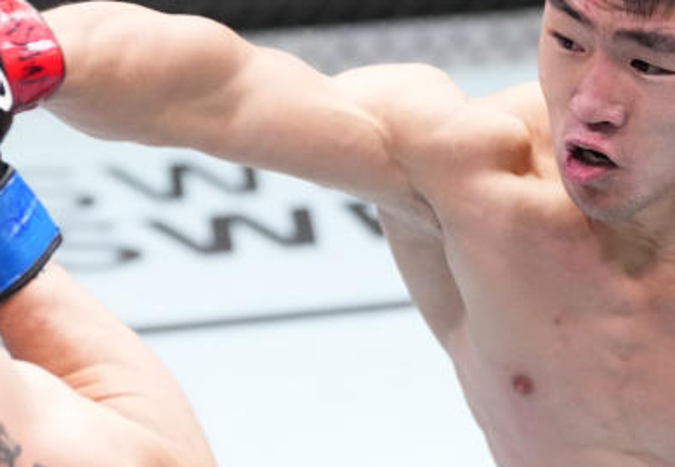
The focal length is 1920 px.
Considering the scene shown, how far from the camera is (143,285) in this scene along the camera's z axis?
13.8 feet

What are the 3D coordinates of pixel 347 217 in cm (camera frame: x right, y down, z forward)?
(2, -4, 469)

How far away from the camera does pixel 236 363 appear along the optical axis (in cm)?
380

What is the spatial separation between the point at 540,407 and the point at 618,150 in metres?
0.32

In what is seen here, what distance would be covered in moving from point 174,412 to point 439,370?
2.48 m

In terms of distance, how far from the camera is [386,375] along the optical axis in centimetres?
374

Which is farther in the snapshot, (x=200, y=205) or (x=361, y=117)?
(x=200, y=205)

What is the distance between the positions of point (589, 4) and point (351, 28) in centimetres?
522

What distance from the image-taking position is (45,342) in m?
1.31

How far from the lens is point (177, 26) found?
65.6 inches

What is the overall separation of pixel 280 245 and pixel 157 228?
314 mm

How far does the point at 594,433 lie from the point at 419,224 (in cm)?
27

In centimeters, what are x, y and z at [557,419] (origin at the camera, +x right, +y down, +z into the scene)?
(21, 18, 187)

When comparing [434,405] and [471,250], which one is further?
[434,405]

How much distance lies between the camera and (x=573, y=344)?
1851mm

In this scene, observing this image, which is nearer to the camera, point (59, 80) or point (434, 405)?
point (59, 80)

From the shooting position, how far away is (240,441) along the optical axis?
11.2 ft

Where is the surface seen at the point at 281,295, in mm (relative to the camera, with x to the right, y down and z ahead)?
(-121, 136, 4177)

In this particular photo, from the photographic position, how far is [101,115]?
1.64m

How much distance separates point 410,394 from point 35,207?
2353 mm

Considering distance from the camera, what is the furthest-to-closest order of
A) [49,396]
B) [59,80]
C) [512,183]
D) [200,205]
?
[200,205]
[512,183]
[59,80]
[49,396]

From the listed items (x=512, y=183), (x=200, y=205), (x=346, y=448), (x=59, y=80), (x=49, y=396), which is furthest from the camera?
(x=200, y=205)

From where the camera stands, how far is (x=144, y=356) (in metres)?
1.33
